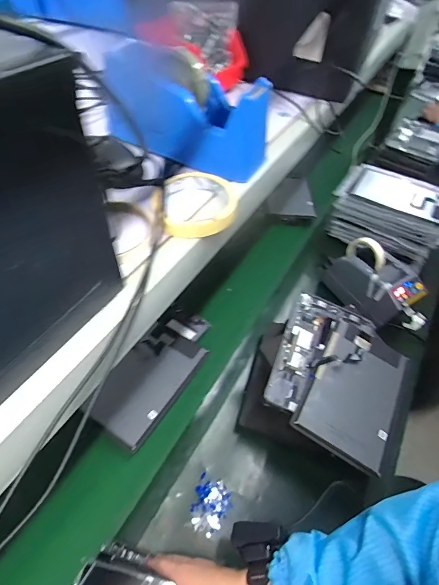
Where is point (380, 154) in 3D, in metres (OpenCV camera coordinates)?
(0.559, -0.476, 1.190)

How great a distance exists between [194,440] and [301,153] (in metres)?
0.54

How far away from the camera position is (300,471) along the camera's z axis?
2.094ft

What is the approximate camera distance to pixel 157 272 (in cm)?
31.5

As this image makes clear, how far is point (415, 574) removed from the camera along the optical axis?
321 millimetres

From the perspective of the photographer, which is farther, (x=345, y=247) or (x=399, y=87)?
(x=399, y=87)

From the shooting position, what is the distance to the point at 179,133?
40.5cm

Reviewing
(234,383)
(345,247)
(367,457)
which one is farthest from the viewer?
(345,247)

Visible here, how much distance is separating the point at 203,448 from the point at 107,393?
0.732 feet

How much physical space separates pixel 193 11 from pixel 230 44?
2.88 inches

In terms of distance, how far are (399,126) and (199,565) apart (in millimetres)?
1524

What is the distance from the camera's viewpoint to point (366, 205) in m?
0.91

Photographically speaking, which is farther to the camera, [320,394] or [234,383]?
[234,383]

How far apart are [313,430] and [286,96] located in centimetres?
54.0

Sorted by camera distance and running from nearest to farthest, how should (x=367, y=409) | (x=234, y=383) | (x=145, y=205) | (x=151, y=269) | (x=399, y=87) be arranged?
(x=151, y=269), (x=145, y=205), (x=367, y=409), (x=234, y=383), (x=399, y=87)

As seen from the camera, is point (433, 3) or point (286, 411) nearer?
point (286, 411)

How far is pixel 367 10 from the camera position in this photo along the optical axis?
0.51 meters

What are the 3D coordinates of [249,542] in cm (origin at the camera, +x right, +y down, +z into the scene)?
(3.9, 31.8, 43.2)

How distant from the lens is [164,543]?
1.852 feet

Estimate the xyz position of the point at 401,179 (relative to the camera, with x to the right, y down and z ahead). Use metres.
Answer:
(0.498, -0.309, 0.936)

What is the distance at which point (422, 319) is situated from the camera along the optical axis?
870 millimetres

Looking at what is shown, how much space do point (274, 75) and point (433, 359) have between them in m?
1.23

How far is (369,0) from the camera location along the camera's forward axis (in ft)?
1.62
